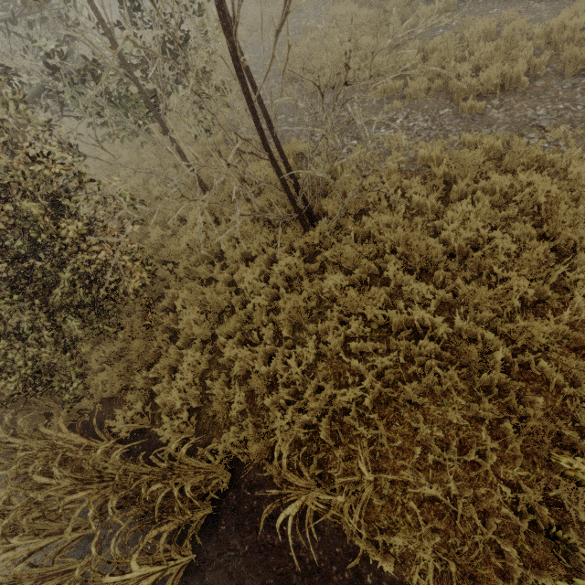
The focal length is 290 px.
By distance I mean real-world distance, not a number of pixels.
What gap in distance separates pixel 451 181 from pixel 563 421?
4.64 metres

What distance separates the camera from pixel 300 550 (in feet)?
12.1

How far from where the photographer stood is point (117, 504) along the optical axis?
4.78m

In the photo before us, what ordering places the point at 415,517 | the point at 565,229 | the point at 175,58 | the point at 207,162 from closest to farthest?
the point at 415,517, the point at 565,229, the point at 175,58, the point at 207,162

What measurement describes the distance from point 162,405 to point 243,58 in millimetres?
5650

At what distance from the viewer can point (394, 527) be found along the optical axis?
11.5 ft

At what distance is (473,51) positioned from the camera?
780cm

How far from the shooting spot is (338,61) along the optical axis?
9352 millimetres

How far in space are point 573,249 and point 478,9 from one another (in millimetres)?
9590

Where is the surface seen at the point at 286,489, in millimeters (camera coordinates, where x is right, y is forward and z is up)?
(-61, 2986, -2011)

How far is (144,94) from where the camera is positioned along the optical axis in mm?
6082

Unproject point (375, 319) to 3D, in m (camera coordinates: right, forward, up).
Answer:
(1.33, 4.70, -0.43)

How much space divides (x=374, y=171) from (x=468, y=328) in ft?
8.60

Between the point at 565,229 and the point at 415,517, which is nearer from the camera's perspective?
the point at 415,517

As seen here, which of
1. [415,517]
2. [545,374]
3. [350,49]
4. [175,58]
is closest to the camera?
[350,49]

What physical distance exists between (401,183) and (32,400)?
8.52m

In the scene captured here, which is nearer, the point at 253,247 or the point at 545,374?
the point at 545,374

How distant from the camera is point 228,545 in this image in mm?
3986

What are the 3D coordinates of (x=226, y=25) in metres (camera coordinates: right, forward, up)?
(-0.75, 3.32, 3.04)

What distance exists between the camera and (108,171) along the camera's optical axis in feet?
35.2

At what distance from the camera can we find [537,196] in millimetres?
4824

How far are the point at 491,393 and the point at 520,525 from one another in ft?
4.62

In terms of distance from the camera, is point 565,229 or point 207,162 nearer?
point 565,229
